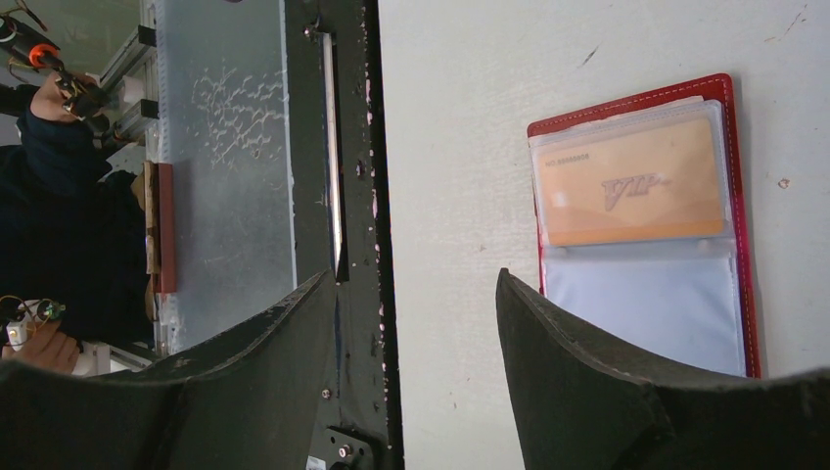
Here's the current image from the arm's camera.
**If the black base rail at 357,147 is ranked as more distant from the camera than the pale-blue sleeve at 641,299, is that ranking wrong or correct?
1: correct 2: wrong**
1

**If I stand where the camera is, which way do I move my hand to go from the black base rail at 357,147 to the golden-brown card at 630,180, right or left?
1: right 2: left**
1

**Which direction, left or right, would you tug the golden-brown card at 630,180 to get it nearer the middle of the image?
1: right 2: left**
2

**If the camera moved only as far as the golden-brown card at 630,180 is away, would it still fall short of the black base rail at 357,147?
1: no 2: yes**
2

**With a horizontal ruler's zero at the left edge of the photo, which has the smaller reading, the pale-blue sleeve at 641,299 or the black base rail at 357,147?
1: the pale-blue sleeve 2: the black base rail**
2

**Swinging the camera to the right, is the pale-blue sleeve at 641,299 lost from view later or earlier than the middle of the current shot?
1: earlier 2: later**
2

